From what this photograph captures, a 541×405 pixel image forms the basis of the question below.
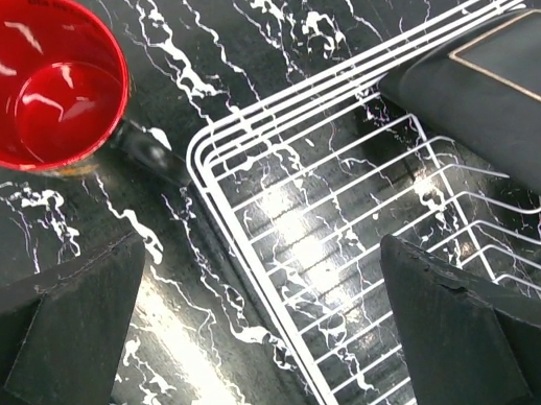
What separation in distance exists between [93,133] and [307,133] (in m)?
0.186

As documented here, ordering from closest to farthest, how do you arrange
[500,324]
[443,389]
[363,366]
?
1. [500,324]
2. [443,389]
3. [363,366]

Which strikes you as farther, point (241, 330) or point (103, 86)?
point (241, 330)

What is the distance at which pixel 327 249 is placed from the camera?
38.1 centimetres

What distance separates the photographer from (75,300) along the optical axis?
3.69 inches

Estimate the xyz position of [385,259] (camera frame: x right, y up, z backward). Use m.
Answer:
(0.041, -0.020, -0.147)

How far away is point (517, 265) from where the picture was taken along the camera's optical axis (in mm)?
427

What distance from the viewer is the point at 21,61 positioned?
28.6cm

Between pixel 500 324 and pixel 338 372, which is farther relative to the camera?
pixel 338 372

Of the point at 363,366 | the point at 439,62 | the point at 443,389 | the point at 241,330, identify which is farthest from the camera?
the point at 363,366

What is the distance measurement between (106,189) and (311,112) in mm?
192

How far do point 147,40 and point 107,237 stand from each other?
0.173 metres

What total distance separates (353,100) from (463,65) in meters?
0.105

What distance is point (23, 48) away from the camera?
0.906ft

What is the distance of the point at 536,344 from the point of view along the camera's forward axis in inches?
2.65

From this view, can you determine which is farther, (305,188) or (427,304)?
(305,188)

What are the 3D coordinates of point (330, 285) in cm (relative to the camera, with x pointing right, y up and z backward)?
(5.6, -7.7, -38.1)

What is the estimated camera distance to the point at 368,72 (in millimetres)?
391

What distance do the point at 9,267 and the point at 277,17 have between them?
314mm

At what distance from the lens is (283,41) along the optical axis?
1.227ft

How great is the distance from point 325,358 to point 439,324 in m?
0.296

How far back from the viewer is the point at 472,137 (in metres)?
0.283

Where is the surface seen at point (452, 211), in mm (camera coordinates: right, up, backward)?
(184, -9, -411)
